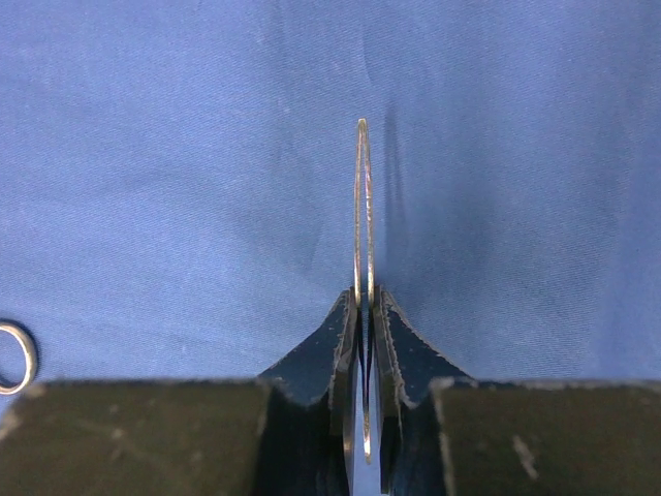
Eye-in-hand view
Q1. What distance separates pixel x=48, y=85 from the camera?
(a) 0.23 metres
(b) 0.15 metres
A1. (b)

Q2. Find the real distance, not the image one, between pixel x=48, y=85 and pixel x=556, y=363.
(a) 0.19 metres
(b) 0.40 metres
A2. (a)

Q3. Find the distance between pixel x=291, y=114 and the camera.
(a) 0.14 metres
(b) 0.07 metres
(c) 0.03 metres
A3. (a)

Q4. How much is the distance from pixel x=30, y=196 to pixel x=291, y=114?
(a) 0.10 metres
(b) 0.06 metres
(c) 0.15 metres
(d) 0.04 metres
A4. (a)

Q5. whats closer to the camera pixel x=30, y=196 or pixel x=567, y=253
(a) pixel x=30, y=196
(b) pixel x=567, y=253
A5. (b)

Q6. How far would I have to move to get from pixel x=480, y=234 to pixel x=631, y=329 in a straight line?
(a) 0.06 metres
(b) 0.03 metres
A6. (a)

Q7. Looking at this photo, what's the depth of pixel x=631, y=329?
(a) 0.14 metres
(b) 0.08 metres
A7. (a)

